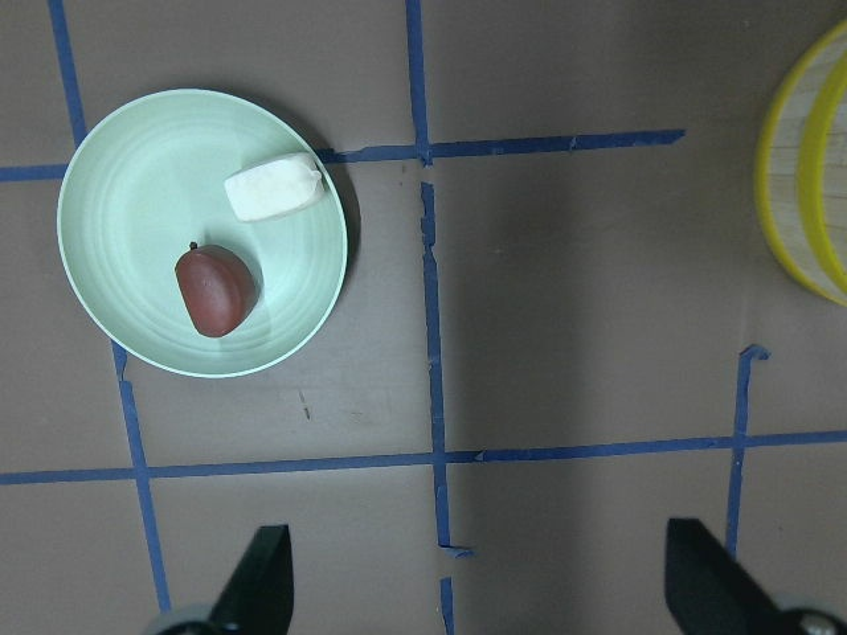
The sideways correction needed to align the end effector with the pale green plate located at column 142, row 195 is 218 mm to the left.
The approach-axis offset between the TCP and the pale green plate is 290 mm.
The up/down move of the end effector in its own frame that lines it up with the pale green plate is 114 mm up.
